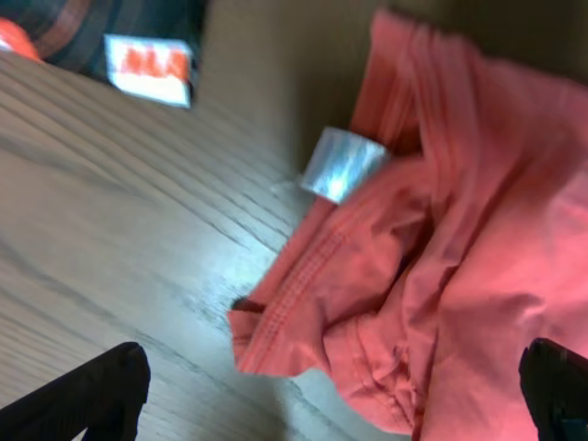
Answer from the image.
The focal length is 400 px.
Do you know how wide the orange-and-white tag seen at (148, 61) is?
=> Roughly 3.3 centimeters
